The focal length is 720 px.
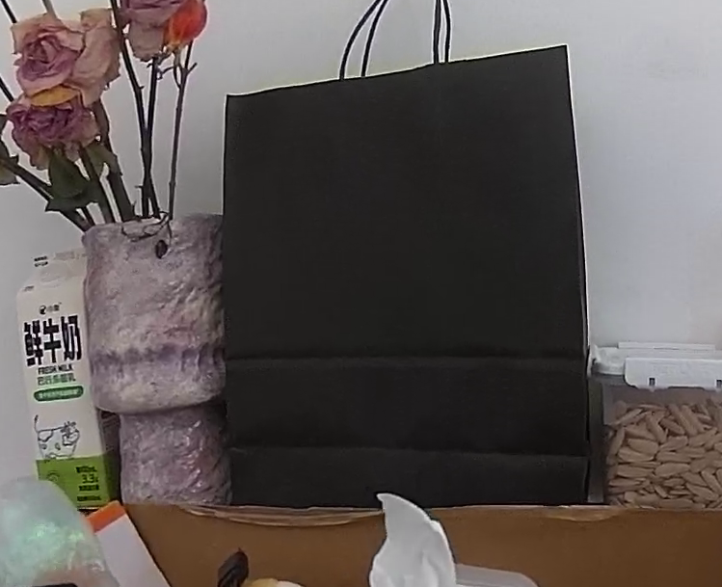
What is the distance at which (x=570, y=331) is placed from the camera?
43.0 centimetres

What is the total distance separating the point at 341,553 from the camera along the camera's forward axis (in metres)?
0.328

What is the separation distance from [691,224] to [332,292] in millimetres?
277

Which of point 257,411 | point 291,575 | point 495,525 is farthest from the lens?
point 257,411

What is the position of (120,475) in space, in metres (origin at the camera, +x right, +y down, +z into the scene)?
(-0.221, 0.156, 0.611)

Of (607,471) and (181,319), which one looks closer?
(607,471)

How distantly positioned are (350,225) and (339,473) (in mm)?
171

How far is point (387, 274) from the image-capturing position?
47.8cm

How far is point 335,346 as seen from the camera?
490mm

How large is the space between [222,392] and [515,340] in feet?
0.758

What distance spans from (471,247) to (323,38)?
0.269 metres

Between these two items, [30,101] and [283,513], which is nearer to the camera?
[283,513]

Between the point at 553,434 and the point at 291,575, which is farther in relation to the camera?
the point at 553,434

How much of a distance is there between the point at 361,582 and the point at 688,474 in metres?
0.229

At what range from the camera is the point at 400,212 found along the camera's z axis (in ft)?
1.562

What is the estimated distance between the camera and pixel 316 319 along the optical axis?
1.626ft

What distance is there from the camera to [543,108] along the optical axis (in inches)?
17.09

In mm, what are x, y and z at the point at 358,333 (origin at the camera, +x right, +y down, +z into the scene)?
(-2, 27, 485)

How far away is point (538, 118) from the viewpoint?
436 millimetres

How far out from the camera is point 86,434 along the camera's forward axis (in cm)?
59.1

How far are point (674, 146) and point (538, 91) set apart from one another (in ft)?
0.496

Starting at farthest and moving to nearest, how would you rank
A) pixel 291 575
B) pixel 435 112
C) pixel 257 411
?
pixel 257 411
pixel 435 112
pixel 291 575

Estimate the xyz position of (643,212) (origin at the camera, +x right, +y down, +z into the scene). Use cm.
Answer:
(21.3, -7.1, 52.4)
